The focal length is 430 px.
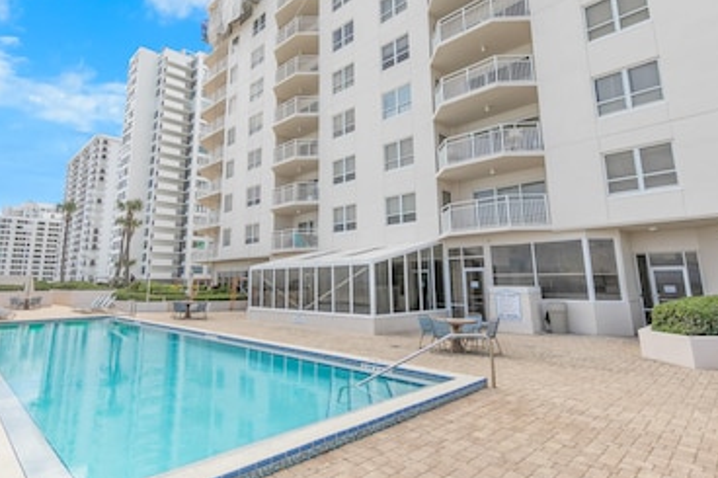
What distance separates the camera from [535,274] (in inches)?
631

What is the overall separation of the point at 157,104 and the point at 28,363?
64261 mm

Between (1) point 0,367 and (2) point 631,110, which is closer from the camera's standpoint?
(1) point 0,367

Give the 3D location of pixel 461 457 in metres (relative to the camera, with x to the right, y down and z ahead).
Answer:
(1.08, 2.30, 4.91)

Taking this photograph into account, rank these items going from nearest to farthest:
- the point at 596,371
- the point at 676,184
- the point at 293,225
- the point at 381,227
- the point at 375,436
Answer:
the point at 375,436, the point at 596,371, the point at 676,184, the point at 381,227, the point at 293,225

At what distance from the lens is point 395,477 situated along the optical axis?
175 inches

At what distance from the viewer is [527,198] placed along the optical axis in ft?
52.1

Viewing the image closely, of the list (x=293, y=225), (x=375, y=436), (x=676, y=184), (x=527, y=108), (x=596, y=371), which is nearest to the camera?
(x=375, y=436)

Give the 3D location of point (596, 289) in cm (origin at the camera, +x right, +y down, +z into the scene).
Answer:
(771, 154, 1472)

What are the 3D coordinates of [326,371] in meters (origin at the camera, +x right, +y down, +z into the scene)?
(-0.82, 3.11, 10.69)

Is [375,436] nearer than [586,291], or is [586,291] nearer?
[375,436]

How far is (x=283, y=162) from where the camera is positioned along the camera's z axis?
80.6 ft

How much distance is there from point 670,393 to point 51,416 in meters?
10.5

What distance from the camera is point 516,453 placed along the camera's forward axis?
5.02 m

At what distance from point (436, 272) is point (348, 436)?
13057 mm

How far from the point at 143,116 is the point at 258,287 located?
189 ft

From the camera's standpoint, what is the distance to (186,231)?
6213 centimetres

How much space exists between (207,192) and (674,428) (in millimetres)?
31468

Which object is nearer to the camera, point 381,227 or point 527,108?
point 527,108

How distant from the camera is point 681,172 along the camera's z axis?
1260 centimetres

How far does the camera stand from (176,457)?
611 centimetres

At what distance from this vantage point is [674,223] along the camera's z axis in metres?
13.8

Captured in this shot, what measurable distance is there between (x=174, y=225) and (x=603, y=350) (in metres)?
60.7
